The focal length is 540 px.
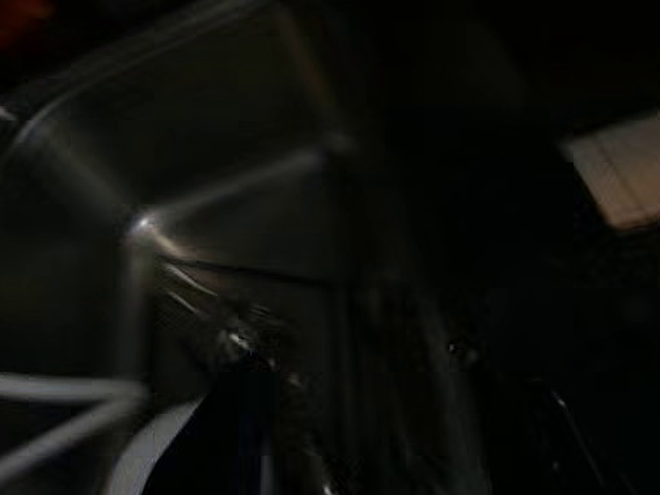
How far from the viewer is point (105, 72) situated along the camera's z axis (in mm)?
488

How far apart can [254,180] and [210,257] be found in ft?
0.34

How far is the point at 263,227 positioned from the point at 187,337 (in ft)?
0.46

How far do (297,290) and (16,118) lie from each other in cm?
30.9

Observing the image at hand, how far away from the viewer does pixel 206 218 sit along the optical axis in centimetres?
60.3

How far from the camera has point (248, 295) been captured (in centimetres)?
52.9

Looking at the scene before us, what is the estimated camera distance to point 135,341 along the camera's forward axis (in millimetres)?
541

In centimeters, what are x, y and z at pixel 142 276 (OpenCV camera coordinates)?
(-20.9, 3.3, 58.7)

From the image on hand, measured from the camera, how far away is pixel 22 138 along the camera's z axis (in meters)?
0.50

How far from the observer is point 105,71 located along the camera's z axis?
48.7cm

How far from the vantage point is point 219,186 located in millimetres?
614

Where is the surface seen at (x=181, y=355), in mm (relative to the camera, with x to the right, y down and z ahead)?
(-145, 106, 513)

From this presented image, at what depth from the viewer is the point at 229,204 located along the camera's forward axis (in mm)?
601

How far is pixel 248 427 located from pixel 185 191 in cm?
56.3

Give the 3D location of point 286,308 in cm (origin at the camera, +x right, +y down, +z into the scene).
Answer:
(-4.1, 5.9, 50.4)

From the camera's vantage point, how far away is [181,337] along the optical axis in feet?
1.72

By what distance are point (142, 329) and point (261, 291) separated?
13.6 centimetres
